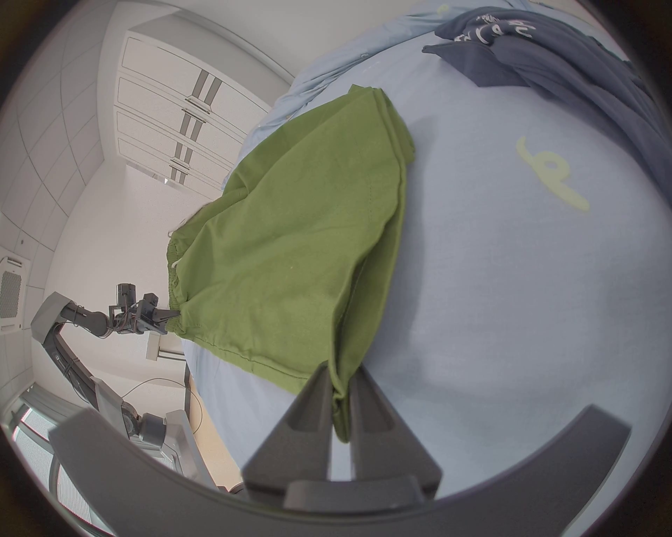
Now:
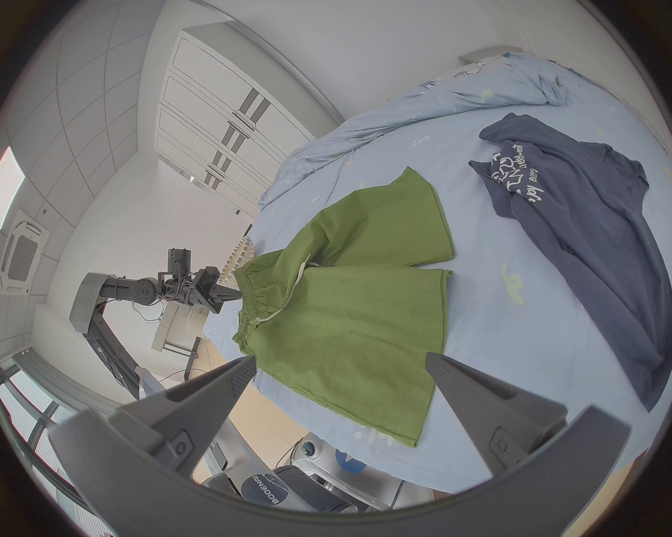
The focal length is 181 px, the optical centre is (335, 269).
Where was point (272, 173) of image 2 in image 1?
[236, 156]
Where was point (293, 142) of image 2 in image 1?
[252, 118]
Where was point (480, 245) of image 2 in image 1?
[462, 122]
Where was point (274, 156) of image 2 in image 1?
[235, 136]
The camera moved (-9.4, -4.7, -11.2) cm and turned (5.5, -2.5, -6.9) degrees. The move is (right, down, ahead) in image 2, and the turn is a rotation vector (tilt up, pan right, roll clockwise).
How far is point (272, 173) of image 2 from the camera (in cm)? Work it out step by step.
Match in image 1: (236, 156)
Lens distortion: too large to triangulate
Estimated depth ≈ 159.5 cm
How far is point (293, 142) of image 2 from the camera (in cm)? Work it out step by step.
Match in image 1: (252, 118)
Lens distortion: too large to triangulate
Estimated depth ≈ 126.0 cm
